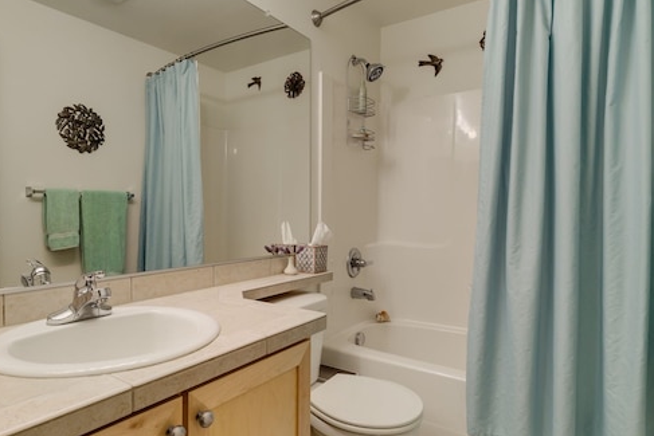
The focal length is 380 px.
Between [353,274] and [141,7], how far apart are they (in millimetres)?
1727

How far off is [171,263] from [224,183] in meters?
0.44

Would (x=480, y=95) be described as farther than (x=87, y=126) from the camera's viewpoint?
Yes

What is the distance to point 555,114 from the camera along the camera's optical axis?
1.43 m

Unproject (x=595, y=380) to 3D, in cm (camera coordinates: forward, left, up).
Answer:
(141, -94, -57)

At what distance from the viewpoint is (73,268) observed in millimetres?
1036

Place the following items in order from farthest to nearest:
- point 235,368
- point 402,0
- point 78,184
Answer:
point 402,0, point 78,184, point 235,368

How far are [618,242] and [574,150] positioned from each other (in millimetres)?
336

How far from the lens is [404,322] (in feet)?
8.28

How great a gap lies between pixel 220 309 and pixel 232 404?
0.33 metres

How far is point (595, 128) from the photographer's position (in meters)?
1.40

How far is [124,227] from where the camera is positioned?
45.7 inches

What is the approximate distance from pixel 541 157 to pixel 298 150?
1055 mm

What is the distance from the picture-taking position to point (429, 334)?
2422mm

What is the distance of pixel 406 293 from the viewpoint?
2545mm

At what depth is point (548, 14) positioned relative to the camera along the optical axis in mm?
1455

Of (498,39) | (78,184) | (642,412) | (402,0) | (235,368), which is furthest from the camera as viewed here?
(402,0)

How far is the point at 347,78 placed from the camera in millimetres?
2255

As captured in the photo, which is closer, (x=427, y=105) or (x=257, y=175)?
(x=257, y=175)

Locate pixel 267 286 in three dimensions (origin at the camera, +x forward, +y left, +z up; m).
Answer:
(1.43, 0.23, -0.26)

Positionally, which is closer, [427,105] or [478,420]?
[478,420]

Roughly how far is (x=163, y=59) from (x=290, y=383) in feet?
3.64

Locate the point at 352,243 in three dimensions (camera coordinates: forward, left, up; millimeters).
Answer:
(2375, -151, -158)
